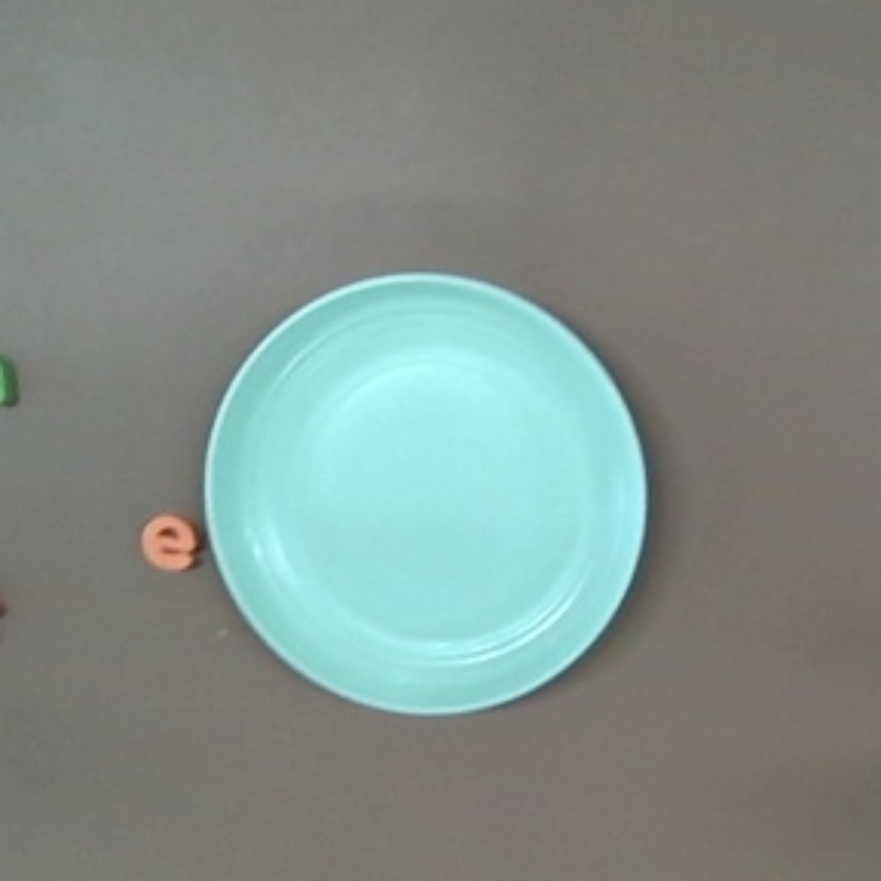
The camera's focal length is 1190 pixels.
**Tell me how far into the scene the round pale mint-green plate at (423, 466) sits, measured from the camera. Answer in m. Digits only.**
0.550

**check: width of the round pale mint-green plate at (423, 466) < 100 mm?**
Nope.

